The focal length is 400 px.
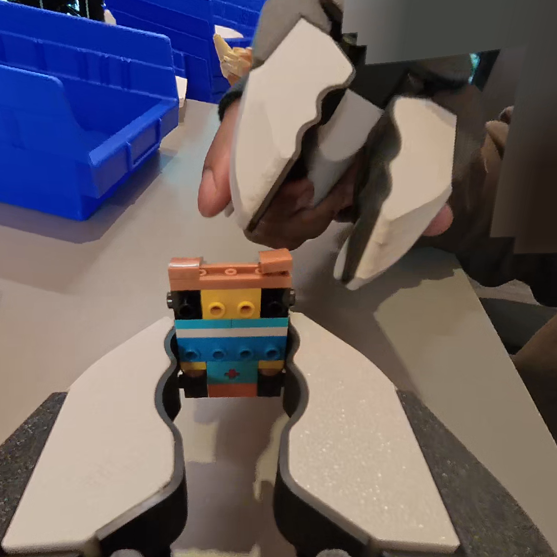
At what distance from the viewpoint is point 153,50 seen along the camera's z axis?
0.43 meters

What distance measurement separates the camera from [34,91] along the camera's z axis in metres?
0.26

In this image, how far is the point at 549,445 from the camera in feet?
0.77

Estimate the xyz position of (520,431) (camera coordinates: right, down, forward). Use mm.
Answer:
(141, 94, 240)

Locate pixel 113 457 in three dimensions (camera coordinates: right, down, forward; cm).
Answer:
(-3.2, 3.5, 6.8)

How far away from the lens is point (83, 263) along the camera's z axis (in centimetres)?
28.1

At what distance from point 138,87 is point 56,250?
0.24 metres

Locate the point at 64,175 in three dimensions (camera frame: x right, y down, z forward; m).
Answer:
(-0.160, -0.071, 0.296)

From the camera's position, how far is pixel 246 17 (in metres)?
0.91

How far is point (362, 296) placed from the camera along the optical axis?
321 mm

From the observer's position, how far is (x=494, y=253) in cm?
37.7

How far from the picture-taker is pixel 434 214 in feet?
0.48

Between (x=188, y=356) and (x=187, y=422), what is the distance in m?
0.10

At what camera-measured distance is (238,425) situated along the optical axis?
7.82 inches
